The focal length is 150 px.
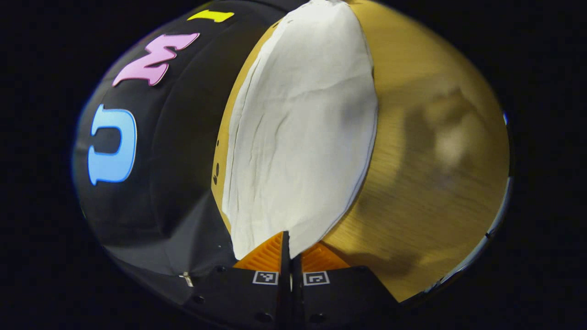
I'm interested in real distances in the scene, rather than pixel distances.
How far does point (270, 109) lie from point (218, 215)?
1.872 feet

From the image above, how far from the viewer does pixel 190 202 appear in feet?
1.524

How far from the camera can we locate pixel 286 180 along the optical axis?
0.468ft

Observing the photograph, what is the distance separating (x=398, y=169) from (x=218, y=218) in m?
0.657

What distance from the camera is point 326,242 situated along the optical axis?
0.342 feet

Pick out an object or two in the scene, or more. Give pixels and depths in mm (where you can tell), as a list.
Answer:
- wooden table (431, 183)
- black cloth wall (174, 137): 369 mm

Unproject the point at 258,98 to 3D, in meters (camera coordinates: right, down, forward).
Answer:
(-0.052, -0.120, 0.197)

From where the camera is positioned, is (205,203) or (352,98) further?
(205,203)

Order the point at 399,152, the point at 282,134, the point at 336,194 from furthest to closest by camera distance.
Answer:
the point at 282,134 → the point at 336,194 → the point at 399,152

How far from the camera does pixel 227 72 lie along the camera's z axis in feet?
1.417

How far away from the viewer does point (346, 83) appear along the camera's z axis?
0.298ft

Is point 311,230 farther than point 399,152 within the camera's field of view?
Yes

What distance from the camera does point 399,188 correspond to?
0.220ft

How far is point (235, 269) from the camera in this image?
6.2 cm

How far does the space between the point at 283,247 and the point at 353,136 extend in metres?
0.107

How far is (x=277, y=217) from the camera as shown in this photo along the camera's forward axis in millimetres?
151

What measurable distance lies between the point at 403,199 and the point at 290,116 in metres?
0.129

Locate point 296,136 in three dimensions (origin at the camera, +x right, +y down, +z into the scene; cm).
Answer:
(0.3, -3.3, 13.5)
